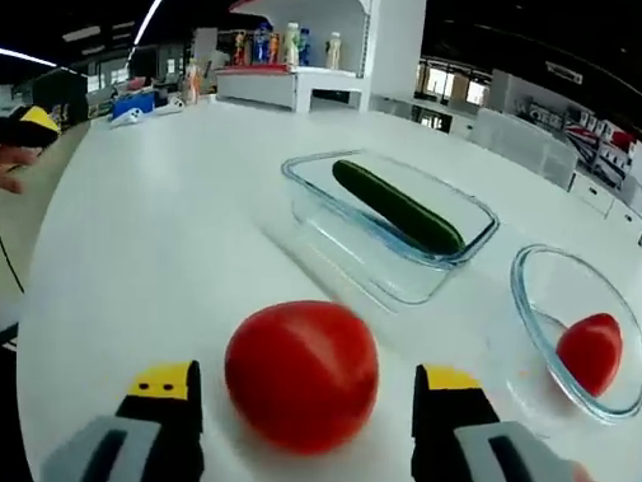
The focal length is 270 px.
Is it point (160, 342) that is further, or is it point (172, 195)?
point (172, 195)

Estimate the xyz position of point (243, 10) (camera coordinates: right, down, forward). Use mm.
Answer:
(-381, -1192, 959)

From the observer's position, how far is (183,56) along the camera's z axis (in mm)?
5010

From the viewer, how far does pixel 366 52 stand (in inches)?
34.87

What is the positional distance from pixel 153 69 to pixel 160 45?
0.676 metres

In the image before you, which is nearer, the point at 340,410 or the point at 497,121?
the point at 340,410

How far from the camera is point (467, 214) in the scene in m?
0.235

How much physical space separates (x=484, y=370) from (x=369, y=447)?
0.100 metres

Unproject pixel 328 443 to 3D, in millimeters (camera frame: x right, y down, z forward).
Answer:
(4, 81, 85)

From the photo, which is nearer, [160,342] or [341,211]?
[160,342]

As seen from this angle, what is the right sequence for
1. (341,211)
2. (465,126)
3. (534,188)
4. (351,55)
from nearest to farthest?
(341,211), (534,188), (351,55), (465,126)

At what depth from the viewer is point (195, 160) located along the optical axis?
16.39 inches

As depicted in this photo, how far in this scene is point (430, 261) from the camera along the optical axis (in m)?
0.153

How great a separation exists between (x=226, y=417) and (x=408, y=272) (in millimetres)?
185

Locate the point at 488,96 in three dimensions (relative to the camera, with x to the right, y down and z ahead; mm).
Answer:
(4215, -3545, 4967)

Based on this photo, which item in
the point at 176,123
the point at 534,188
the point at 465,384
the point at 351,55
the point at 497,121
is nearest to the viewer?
the point at 465,384

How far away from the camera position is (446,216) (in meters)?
0.249

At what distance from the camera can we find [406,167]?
0.960 feet

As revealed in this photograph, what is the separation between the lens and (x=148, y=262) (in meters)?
0.206

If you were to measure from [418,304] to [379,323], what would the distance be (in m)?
0.042

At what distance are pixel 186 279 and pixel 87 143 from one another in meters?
0.835

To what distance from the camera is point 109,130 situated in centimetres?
69.3

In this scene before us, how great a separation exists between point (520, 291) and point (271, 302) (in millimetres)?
170
